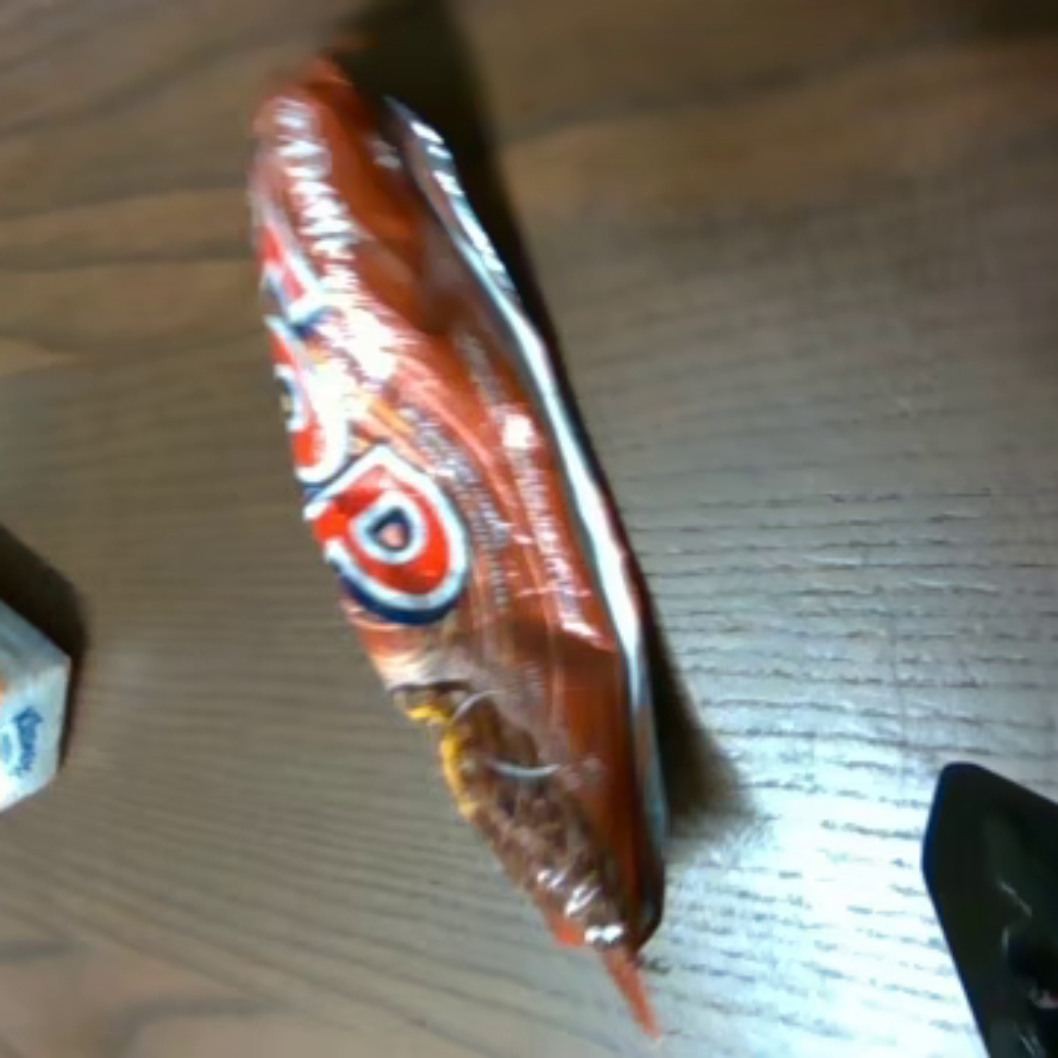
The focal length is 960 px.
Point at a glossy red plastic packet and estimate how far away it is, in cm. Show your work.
Location: (456, 504)
Opposite edges: (288, 88), (636, 958)
Span in pixels = √((636 − 288)² + (958 − 88)²) = 937 px
Actual span ≈ 15.4 cm
Distance from the camera = focal length × actual span ÷ span in pixels = 960 × 15.4 ÷ 937 = 15.8 cm
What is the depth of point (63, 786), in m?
0.285
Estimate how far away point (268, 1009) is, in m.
0.259
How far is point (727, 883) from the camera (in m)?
0.176
